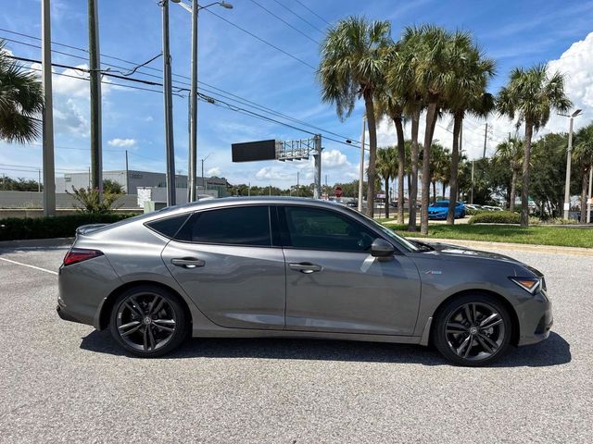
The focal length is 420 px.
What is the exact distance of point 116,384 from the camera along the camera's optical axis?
3.40m

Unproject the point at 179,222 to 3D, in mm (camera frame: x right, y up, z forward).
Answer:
(-1126, -4, 4043)

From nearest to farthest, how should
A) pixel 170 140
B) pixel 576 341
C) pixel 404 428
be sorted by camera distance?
pixel 404 428 → pixel 576 341 → pixel 170 140

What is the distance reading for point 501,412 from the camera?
3.02 metres

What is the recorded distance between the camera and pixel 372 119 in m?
19.6

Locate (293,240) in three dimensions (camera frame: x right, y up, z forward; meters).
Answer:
(-0.03, -0.17, 3.90)

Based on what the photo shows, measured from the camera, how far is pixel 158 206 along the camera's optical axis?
22281 mm

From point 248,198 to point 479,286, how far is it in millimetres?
2280

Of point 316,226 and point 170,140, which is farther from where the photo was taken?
point 170,140

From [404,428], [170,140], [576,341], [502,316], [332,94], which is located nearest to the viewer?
[404,428]

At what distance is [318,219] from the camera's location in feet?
13.1

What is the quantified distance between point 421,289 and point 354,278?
588mm

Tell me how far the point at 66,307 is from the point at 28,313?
197cm

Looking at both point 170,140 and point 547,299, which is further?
point 170,140

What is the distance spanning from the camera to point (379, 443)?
2637mm

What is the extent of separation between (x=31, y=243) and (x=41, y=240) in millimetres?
309

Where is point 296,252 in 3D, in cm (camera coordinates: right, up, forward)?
(0, -27, 382)

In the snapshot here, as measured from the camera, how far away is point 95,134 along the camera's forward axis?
16609 millimetres

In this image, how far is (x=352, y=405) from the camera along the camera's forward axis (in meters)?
3.10

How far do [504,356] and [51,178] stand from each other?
1527 centimetres

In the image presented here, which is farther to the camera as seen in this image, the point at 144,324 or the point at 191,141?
the point at 191,141

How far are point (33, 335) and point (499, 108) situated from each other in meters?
23.9

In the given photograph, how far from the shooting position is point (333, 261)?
376 cm
